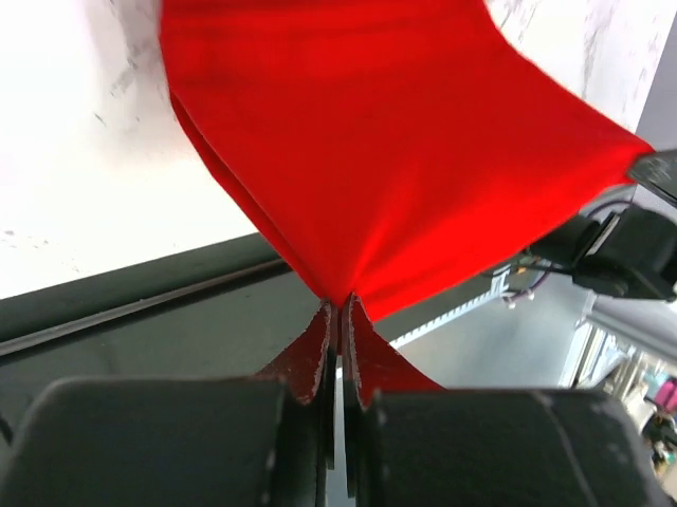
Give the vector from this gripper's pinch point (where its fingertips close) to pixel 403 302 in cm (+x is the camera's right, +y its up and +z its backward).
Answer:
(2.6, -0.1, -2.0)

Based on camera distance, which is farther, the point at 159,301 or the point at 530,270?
the point at 530,270

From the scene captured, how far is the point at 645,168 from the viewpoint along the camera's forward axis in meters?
0.240

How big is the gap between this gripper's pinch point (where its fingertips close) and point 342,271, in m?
0.012

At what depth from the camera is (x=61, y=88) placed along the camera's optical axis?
0.601 ft

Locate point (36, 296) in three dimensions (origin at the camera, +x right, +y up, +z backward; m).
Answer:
(-0.158, -0.021, -0.210)

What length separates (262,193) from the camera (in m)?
0.167

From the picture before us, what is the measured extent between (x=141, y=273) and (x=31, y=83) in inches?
4.17

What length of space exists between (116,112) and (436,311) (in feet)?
1.118

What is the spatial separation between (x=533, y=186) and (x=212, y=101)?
162 mm

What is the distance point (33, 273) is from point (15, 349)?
1.74 inches

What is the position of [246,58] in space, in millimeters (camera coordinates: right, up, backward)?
(-48, 97, -204)

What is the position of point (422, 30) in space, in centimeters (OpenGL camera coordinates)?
(4.8, 13.9, -25.4)

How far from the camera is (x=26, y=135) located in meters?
0.182

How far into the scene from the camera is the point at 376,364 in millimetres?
85

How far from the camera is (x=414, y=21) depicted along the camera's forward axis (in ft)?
0.825

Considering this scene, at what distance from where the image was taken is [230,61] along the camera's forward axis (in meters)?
0.201

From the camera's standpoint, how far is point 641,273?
37.3 centimetres

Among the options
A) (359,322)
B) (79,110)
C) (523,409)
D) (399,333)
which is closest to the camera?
(523,409)

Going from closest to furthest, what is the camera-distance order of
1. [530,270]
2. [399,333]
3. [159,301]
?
[159,301] < [399,333] < [530,270]

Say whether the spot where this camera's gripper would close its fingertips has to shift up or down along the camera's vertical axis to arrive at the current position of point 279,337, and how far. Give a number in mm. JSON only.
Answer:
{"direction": "down", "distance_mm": 45}

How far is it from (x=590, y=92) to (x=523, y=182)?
361 mm

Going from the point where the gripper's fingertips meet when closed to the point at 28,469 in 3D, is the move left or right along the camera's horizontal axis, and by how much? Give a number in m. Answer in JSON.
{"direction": "left", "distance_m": 0.021}

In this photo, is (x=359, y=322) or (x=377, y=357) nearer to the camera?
(x=377, y=357)

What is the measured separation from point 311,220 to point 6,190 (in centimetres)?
14.3

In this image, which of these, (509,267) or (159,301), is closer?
(159,301)

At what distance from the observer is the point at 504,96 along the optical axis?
0.244 meters
